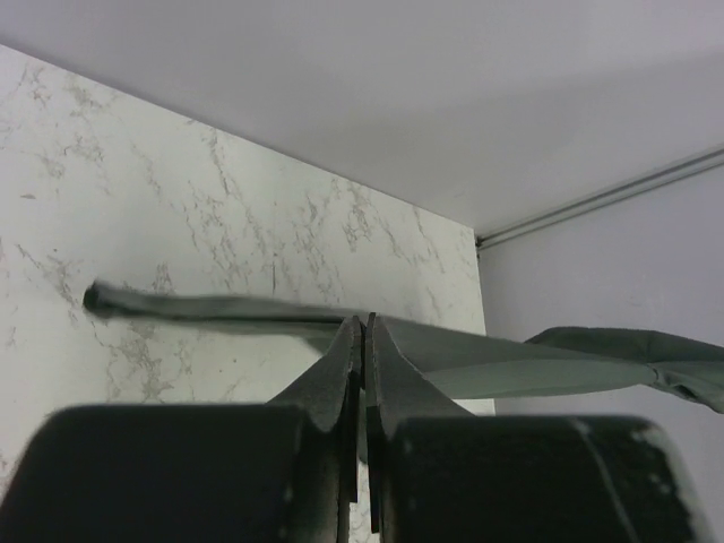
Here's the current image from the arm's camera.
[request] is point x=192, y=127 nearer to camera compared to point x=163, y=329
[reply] No
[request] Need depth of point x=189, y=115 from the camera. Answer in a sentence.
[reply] Point x=189, y=115 sits about 0.615 m away.
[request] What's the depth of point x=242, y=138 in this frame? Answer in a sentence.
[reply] Its depth is about 0.667 m.
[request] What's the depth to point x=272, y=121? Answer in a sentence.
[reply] It's roughly 0.637 m from the lens.
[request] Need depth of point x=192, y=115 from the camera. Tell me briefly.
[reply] Maybe 0.615 m.
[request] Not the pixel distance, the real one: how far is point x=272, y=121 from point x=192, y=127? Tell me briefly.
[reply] Approximately 0.109 m.
